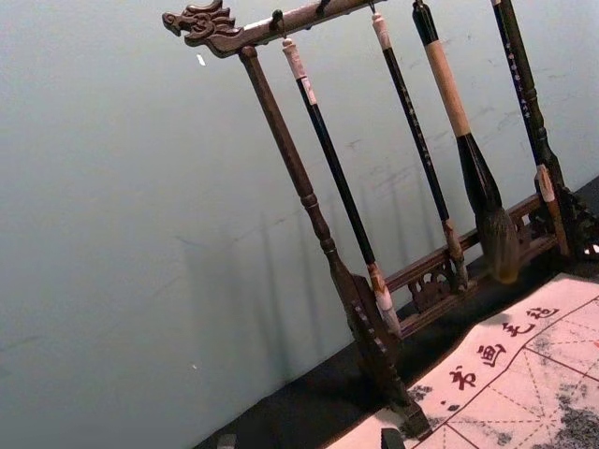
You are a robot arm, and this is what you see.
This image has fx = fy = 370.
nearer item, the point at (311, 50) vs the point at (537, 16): the point at (311, 50)
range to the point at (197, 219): 36.1 cm
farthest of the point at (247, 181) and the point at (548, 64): the point at (548, 64)
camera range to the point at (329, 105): 39.1 cm
